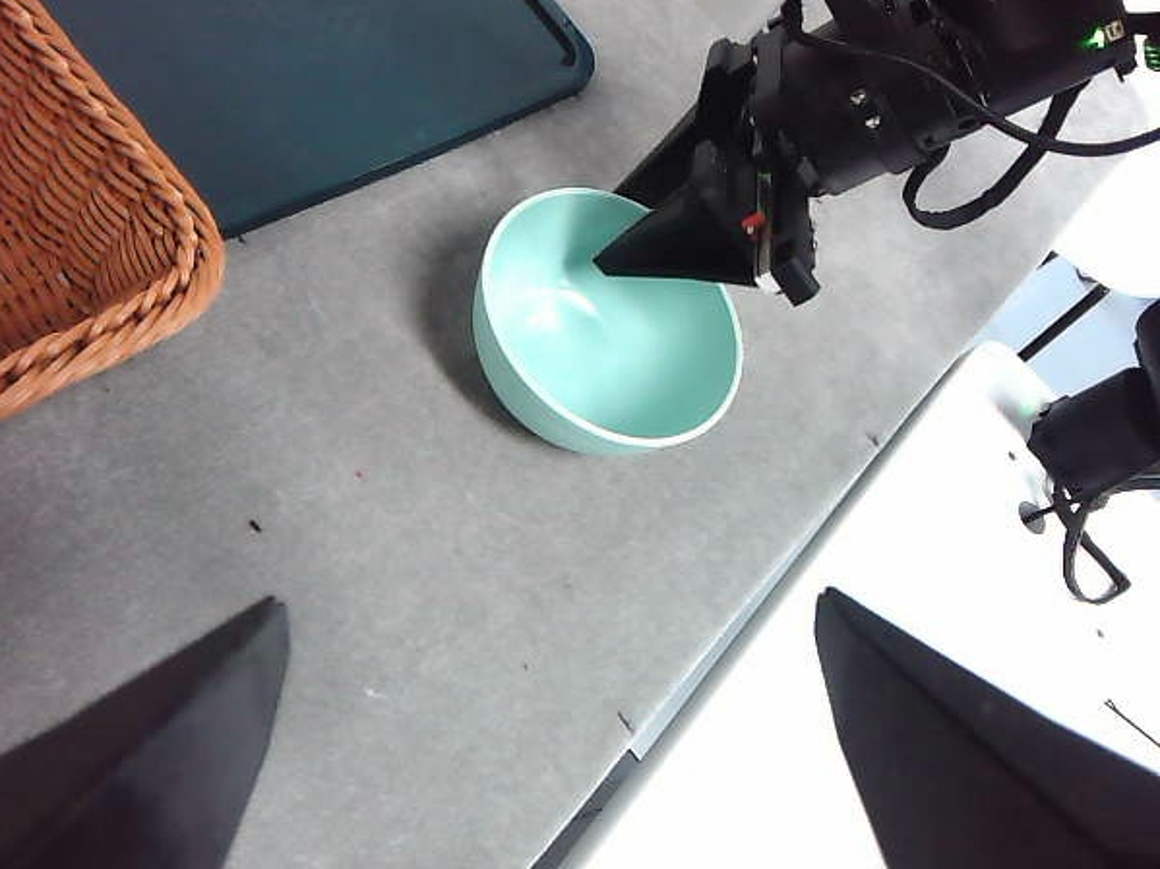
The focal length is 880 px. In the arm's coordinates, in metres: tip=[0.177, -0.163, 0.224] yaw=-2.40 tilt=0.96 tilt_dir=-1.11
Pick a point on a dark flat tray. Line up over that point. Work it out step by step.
Dark flat tray: at (308, 57)
Where the gripper would land: (326, 807)
Offset right in the image: about -0.052 m
Offset up in the image: about 0.316 m
Image right, in the arm's axes = (cos(yaw), sin(yaw)) = (cos(-2.40), sin(-2.40)) = (-0.737, -0.675)
Image up, in the arm's axes = (-sin(yaw), cos(yaw)) = (0.675, -0.737)
Move = offset right * image right + offset up * image up = -0.052 * (-0.737, -0.675) + 0.316 * (0.675, -0.737) = (0.252, -0.198) m
New position = tip + move = (0.177, -0.163) + (0.252, -0.198) = (0.429, -0.361) m
Length of the move = sqrt(0.252^2 + (-0.198)^2) = 0.320 m
Lined up to begin with (within 0.02 m)? 0.320 >= 0.02, so no
